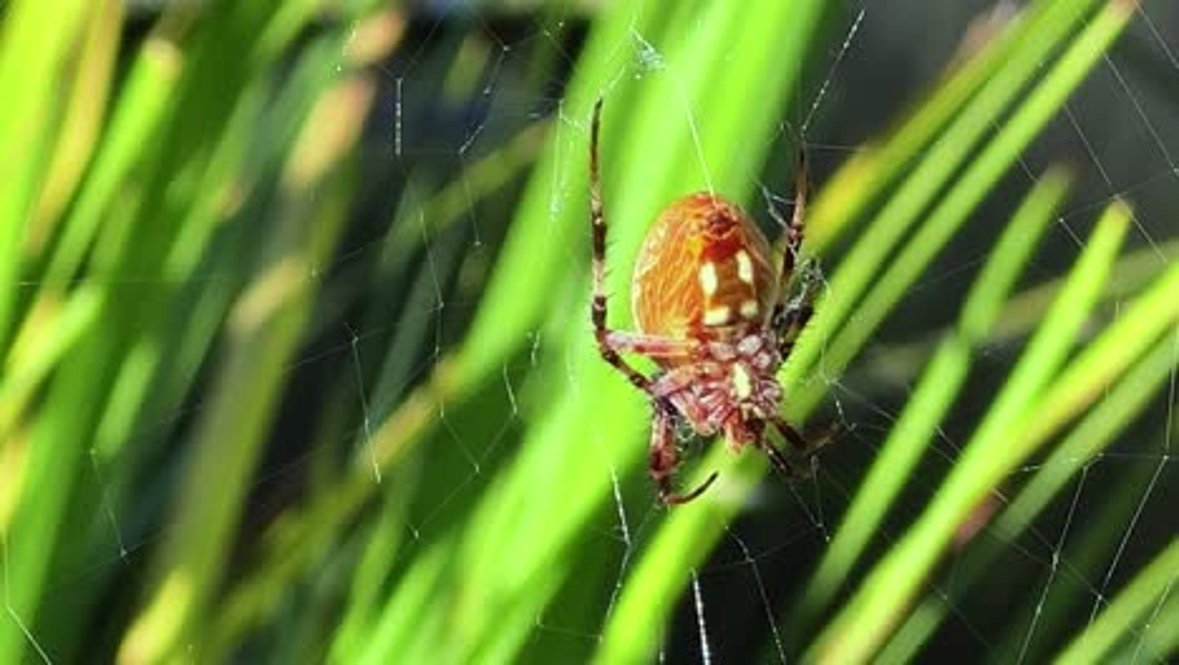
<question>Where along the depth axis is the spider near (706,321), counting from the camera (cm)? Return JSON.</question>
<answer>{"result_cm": 17.8}</answer>
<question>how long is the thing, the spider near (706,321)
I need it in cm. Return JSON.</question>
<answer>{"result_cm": 2.4}</answer>
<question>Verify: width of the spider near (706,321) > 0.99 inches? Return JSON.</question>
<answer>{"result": false}</answer>
